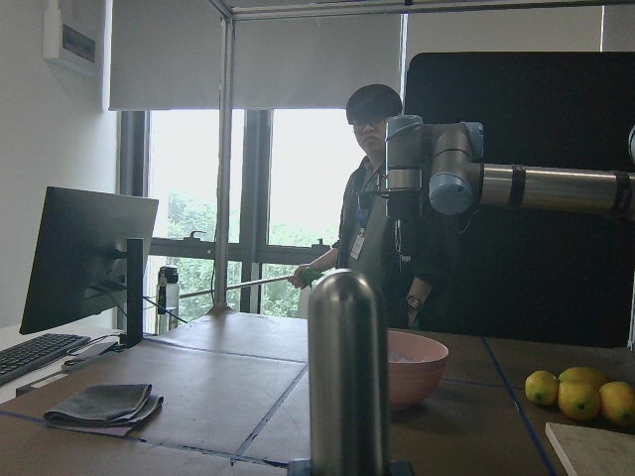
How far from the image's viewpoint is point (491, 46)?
268.1cm

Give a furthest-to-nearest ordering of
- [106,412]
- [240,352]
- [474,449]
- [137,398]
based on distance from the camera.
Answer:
1. [240,352]
2. [137,398]
3. [106,412]
4. [474,449]

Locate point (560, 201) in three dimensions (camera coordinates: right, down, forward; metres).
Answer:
(0.430, -0.069, 0.820)

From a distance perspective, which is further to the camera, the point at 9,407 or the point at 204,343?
the point at 204,343

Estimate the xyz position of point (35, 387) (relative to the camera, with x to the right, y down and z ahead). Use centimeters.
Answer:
(-55.0, 28.5, 89.4)

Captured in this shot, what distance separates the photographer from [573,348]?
121.6cm

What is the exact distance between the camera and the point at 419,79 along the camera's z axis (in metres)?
2.69

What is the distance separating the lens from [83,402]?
712 mm

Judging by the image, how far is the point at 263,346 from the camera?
3.592 ft

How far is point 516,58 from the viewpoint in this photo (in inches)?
101.50

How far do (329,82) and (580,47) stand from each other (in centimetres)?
144.4

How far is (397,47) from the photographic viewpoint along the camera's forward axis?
281.3 cm

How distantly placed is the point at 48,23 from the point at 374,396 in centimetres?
323.1

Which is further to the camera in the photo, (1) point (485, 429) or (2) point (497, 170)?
(2) point (497, 170)

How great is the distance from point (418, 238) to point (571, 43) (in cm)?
228.9

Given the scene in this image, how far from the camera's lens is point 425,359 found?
33.35 inches

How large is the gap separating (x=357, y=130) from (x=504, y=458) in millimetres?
1238

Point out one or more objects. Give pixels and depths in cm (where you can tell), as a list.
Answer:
- person (378, 199)
- steel muddler (347, 377): 12.3 cm
